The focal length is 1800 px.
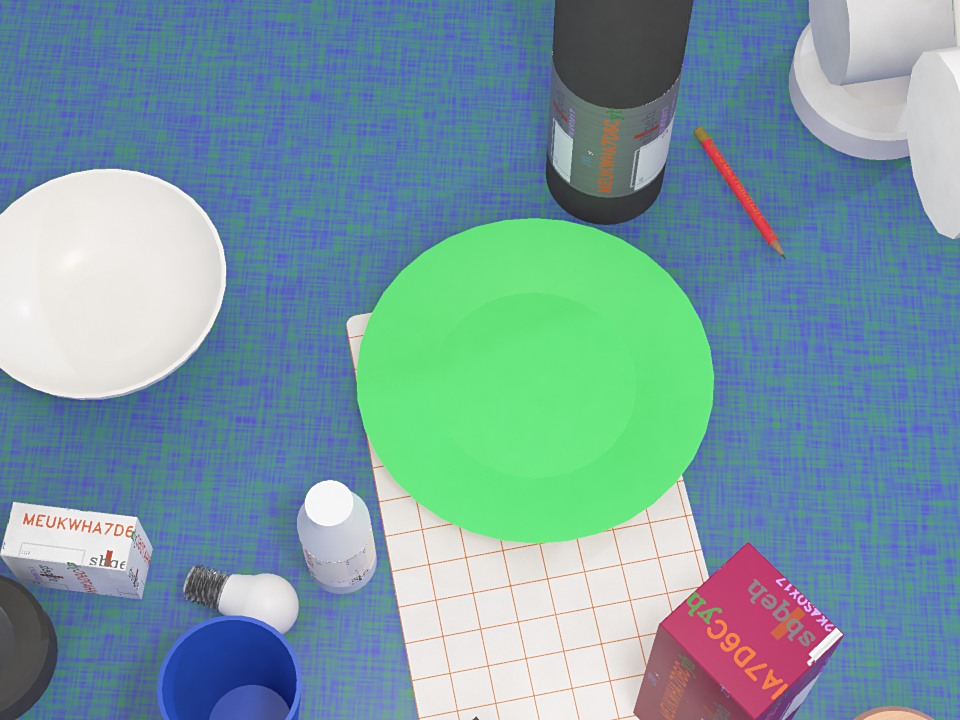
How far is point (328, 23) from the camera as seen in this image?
1407 millimetres

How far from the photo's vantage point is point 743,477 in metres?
1.244

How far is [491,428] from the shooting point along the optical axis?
1.254 metres

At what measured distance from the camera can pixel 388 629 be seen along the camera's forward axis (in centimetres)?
119.9

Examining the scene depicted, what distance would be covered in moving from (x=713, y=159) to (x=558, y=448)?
10.32 inches

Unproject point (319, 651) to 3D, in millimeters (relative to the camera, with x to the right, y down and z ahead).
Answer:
(-106, 193, 1193)

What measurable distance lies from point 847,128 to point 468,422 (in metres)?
0.358

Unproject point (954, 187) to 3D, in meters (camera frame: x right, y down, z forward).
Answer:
(0.243, -0.088, 0.923)

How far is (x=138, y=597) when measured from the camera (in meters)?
1.204

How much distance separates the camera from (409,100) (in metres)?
1.376

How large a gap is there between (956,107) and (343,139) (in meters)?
0.574

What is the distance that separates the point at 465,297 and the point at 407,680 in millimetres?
281

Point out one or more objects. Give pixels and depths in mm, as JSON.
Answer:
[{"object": "bowl", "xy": [105, 283], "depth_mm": 1306}, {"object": "box", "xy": [77, 550], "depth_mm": 1158}]

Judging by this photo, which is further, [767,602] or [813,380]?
[813,380]

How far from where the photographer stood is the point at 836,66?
4.192 ft

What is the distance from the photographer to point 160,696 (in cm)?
107.2

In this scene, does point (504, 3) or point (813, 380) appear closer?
point (813, 380)

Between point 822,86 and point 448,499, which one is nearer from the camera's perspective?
point 448,499
